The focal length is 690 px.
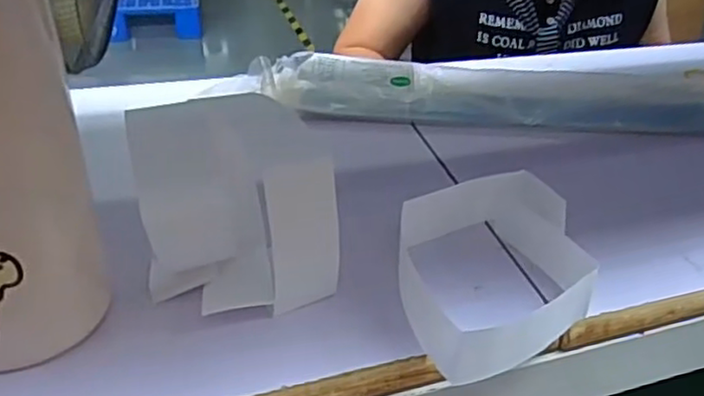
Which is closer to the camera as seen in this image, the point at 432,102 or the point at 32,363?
the point at 32,363

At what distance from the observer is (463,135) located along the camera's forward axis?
44.6 centimetres

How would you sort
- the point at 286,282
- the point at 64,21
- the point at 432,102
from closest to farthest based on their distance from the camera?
the point at 286,282 → the point at 432,102 → the point at 64,21

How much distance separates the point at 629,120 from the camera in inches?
18.31

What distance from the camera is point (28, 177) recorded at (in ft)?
0.84

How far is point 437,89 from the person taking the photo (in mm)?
471

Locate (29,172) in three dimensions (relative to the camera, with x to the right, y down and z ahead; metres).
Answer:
(-0.111, -0.010, 0.257)

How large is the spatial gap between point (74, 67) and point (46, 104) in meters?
0.93

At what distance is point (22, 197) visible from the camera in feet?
0.85

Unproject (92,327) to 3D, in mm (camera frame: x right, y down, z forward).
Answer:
(-103, 52, 298)

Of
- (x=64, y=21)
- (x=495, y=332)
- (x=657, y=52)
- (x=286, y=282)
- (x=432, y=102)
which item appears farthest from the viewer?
(x=64, y=21)

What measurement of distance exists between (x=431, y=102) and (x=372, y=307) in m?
0.20

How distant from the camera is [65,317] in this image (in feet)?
0.94

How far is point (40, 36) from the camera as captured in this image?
241mm

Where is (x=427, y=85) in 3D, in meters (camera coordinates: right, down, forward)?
(0.053, -0.079, 0.474)

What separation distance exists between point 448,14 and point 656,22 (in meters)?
0.35

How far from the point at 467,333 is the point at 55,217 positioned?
0.517 ft

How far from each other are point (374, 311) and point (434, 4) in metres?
0.69

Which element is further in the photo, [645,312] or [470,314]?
[645,312]

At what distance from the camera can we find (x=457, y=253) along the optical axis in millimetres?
345

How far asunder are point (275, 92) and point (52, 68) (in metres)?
0.22

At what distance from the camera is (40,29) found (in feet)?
0.79

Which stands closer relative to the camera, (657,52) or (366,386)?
(366,386)
